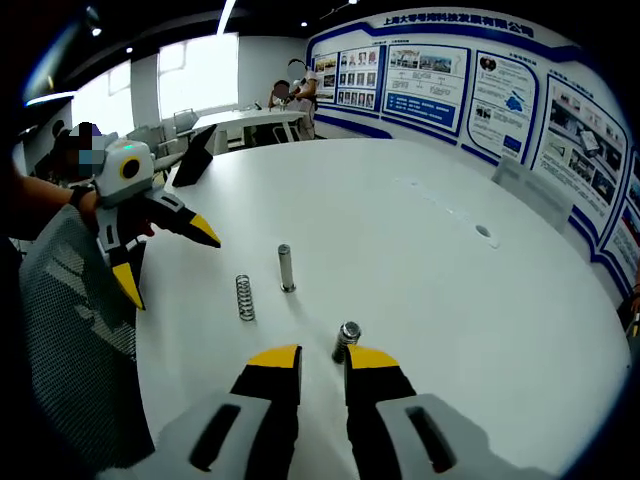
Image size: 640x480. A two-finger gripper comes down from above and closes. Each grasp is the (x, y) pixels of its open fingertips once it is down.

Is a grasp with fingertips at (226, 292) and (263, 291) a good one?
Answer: Yes

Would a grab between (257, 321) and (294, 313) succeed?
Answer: No

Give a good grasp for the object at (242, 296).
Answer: [[226, 299], [264, 294]]

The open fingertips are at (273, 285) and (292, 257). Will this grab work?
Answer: Yes

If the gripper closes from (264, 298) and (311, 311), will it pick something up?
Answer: No

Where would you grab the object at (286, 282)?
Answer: [[266, 267], [307, 276]]

